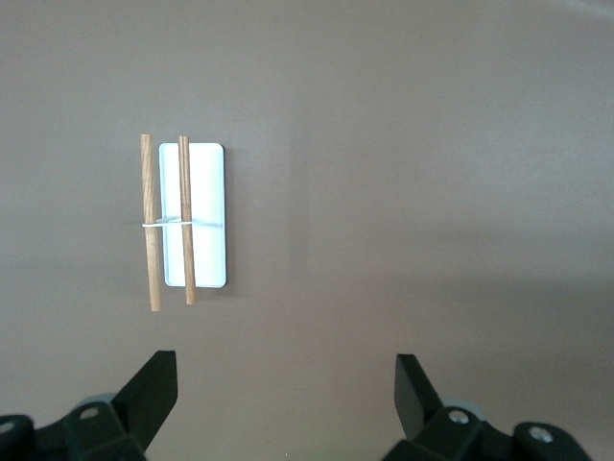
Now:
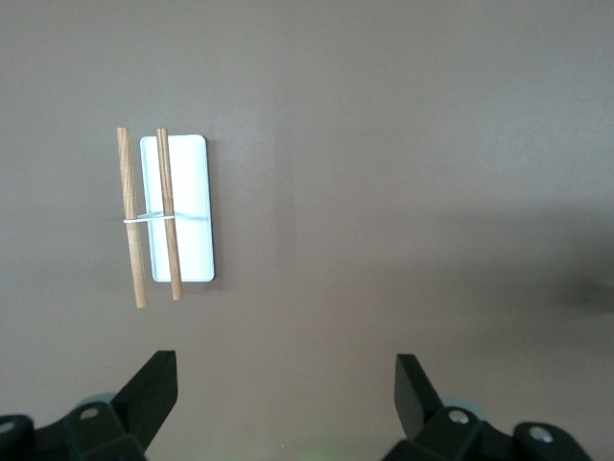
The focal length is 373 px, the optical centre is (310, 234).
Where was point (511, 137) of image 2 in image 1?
[523, 156]
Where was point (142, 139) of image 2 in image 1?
[161, 146]
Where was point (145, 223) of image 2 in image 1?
[160, 228]
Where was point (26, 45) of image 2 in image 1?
[54, 52]
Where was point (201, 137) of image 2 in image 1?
[220, 146]
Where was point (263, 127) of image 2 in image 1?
[280, 138]
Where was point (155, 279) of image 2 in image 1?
[168, 283]
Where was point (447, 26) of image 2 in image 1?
[463, 47]
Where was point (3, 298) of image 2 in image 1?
[16, 296]
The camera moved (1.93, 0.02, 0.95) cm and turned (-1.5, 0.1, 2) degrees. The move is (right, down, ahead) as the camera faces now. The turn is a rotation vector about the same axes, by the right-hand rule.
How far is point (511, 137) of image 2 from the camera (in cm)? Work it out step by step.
Same point in image 1: (523, 156)
Lens distortion: small
With the camera's turn undone = (523, 156) rotated by (1.5, -0.1, -2) degrees = (520, 138)
Parallax in x = 520 − 511 = 9 px, too small to triangulate
Estimated depth ≈ 56.7 cm
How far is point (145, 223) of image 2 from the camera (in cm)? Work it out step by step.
Same point in image 1: (160, 228)
Lens distortion: small
With the camera's turn undone = (160, 228) rotated by (1.5, -0.1, -2) degrees = (159, 223)
Parallax in x = 159 − 145 = 14 px
Pixels from centre = 159 − 310 = -151 px
Depth = (focal length × move right − pixels from centre × move ahead) ÷ parallax = (373 × 1.93 − (-151) × 0.95) ÷ 14 = (719.89 − (-143.45)) ÷ 14 = 863.34 ÷ 14 = 61.7 cm
